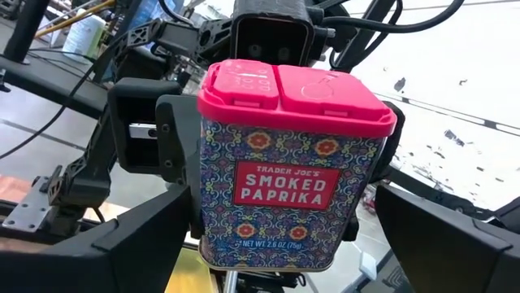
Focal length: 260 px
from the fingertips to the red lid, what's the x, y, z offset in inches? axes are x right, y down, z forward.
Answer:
(-0.5, -1.3, -1.6)
